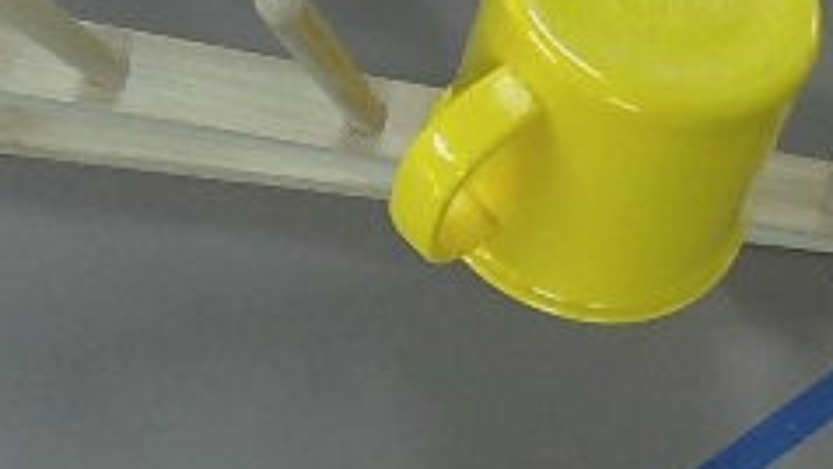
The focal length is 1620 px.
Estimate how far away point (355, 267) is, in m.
0.417
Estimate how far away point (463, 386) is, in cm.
41.3
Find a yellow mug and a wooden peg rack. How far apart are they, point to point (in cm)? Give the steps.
Yellow mug: pixel (610, 85), depth ≈ 30.1 cm
Wooden peg rack: pixel (50, 85), depth ≈ 35.2 cm
Offset across the image ≈ 12.3 cm
Depth offset = 35.2 - 30.1 = 5.1 cm
Total distance = √(offset across the image² + depth offset²) = √(12.3² + 5.1²) = 13.3 cm
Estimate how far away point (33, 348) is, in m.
0.416
